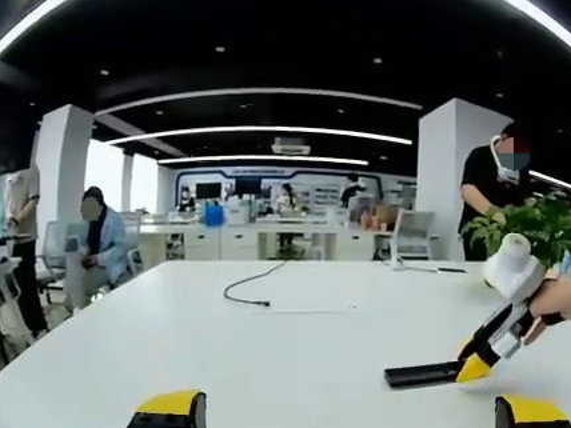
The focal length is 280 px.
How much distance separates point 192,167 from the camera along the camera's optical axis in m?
6.100

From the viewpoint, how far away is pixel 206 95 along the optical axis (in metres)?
3.824

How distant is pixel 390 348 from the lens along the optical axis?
1.312ft

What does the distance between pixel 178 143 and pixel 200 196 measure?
4.434 feet

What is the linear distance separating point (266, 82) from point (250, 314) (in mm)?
3528

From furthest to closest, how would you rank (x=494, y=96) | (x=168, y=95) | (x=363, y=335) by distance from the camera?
(x=168, y=95) > (x=494, y=96) > (x=363, y=335)

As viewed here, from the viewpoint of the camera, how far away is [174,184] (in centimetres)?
613.3

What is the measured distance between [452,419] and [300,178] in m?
5.560

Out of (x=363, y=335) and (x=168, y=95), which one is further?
(x=168, y=95)

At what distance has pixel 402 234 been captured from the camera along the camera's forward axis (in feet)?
9.104

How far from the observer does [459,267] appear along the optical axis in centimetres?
102.8

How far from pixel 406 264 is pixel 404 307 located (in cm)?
56.8

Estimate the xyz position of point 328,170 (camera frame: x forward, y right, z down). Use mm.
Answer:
(5603, 844, -891)

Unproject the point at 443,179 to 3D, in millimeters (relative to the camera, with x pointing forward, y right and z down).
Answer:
(3112, 1930, -494)

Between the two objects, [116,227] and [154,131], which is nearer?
[116,227]

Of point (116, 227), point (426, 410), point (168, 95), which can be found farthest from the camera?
point (168, 95)

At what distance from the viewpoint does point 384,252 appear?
2878mm

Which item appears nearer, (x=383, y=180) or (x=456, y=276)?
(x=456, y=276)

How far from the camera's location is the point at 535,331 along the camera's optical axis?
22.4 centimetres

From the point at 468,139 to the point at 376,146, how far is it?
2.539m

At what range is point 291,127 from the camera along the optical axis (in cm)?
519.5

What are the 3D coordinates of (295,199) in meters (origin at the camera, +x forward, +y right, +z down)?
(5.656, 0.195, -0.291)

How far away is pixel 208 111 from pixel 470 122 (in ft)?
13.205
